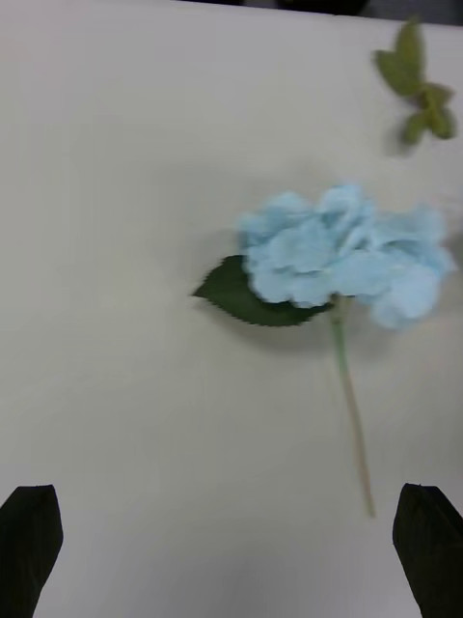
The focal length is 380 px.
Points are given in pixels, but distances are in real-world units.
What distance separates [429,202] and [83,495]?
0.437 meters

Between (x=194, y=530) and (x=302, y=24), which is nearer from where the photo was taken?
(x=194, y=530)

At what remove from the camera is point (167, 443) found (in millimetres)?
289

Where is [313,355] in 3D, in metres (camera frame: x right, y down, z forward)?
(0.075, 0.042, 0.342)

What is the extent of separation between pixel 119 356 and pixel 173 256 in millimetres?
90

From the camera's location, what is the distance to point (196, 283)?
0.312 m

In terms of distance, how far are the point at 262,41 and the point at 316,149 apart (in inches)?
4.58

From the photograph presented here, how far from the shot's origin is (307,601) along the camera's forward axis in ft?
1.030

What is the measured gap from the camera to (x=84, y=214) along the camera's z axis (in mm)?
287

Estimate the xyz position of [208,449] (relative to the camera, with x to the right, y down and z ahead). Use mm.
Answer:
(-16, 111, 300)

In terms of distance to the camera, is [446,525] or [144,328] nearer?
[446,525]

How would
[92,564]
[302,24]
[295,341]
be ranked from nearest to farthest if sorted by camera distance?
[92,564], [295,341], [302,24]

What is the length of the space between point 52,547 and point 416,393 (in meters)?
0.366

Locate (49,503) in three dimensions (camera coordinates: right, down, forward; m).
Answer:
(-0.048, 0.052, 0.100)

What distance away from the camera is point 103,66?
12.05 inches

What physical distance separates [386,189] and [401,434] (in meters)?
0.250

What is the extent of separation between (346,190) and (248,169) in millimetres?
108

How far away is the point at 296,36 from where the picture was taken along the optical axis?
378 millimetres

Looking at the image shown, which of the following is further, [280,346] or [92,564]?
[280,346]

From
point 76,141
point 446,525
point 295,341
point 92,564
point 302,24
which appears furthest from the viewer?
point 302,24

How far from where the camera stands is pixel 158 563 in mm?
277

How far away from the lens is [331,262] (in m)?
0.258

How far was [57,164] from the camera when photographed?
0.285 metres
